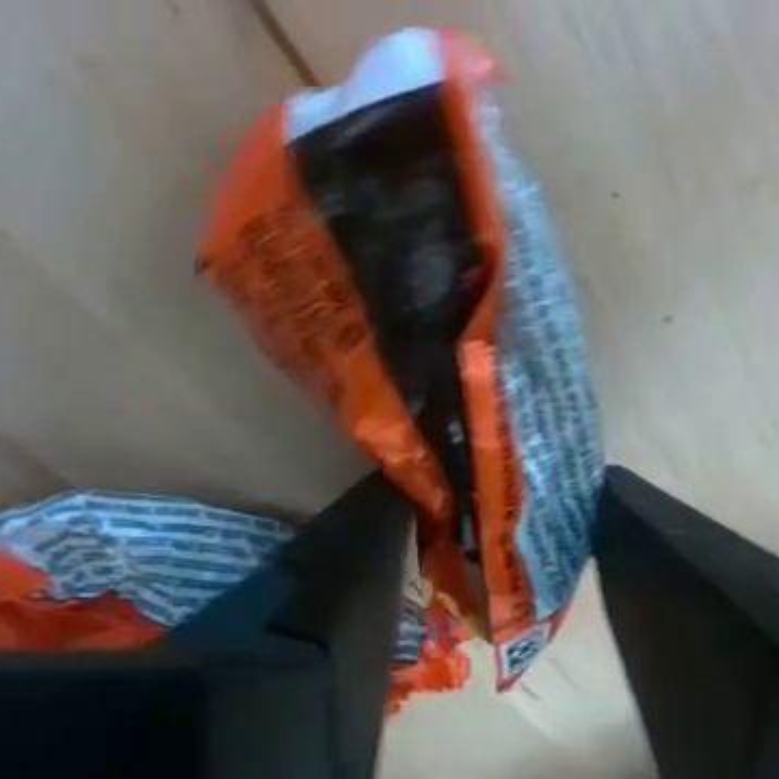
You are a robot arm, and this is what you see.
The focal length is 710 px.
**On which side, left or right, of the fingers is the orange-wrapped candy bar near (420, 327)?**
left

